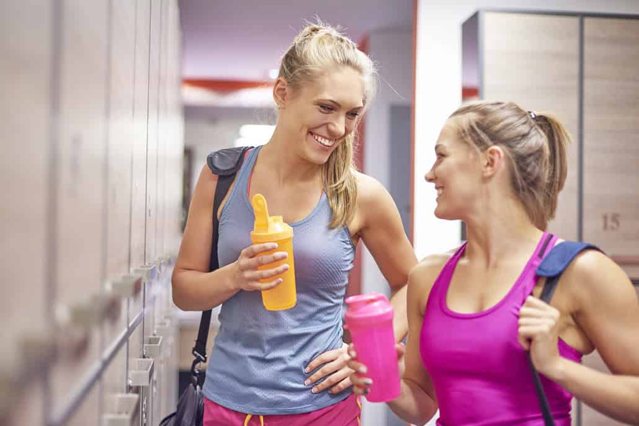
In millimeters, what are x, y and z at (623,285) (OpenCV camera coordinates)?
(564, 134, 1118)

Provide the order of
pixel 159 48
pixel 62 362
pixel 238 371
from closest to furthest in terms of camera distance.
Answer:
pixel 62 362, pixel 238 371, pixel 159 48

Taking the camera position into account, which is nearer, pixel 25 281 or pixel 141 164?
pixel 25 281

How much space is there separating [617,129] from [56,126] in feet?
10.1

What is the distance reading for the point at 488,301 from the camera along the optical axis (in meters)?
1.24

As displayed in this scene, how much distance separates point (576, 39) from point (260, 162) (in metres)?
2.32

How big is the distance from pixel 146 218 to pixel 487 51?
6.67 ft

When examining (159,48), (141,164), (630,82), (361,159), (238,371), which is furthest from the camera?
(361,159)

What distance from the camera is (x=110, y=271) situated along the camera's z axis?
1.09 metres

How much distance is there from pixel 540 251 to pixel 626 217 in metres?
2.21

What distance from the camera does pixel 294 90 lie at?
1.42 meters

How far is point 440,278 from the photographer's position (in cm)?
136

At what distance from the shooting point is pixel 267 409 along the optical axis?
51.3 inches

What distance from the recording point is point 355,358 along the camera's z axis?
1.11 meters

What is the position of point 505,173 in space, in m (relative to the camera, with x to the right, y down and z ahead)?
(0.40, -0.08, 1.30)

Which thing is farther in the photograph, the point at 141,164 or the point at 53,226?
the point at 141,164

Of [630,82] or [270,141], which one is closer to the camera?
[270,141]

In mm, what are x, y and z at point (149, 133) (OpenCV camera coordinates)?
(-507, -238, 1798)

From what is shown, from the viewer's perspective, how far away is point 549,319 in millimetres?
1029

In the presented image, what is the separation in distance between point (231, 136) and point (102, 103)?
8.23 meters

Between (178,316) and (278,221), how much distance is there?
4.05 m

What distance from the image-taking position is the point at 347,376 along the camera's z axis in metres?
1.36

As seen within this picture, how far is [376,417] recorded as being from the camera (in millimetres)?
4438
